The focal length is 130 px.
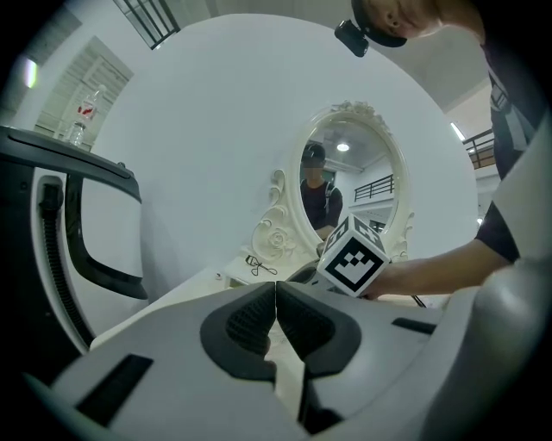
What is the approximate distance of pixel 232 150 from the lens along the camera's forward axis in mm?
451

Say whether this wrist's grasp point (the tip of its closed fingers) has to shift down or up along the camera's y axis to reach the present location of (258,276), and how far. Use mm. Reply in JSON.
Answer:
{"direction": "down", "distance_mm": 99}

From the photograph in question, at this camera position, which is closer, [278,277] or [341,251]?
[341,251]

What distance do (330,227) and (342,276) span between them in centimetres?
34.7

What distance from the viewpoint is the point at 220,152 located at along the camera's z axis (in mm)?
454

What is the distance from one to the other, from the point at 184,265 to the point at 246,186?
43.1cm

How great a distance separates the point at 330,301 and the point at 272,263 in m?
0.383

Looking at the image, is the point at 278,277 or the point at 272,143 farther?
the point at 272,143

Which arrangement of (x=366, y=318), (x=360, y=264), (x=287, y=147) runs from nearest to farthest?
(x=366, y=318) < (x=360, y=264) < (x=287, y=147)

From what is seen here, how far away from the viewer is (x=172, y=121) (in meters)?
0.465

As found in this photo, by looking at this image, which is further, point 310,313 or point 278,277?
point 278,277

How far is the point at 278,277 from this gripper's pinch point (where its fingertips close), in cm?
26.7

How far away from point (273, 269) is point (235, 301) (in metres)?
0.335

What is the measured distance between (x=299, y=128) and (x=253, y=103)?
0.239 m

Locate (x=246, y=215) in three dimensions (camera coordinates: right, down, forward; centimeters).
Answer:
(-10.3, -1.2, 45.0)

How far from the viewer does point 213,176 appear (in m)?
0.458

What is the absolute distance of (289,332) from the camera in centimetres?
8.1

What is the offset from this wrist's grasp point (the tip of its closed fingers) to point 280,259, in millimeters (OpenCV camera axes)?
(9, 84, 320)

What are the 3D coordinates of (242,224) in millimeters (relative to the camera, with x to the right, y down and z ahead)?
(-116, 18, 452)

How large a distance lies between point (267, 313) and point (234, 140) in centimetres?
54.6

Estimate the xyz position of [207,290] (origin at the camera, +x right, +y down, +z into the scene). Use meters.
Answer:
(-0.199, 0.210, 0.328)

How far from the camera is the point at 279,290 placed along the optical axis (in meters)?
0.097

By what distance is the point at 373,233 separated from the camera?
0.160 m

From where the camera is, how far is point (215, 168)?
0.457 m

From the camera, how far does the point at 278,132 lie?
439 millimetres

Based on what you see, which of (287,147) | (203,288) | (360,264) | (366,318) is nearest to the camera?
(366,318)

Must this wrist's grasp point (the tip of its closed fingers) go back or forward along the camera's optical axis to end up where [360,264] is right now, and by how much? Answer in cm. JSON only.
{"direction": "forward", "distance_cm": 2.1}
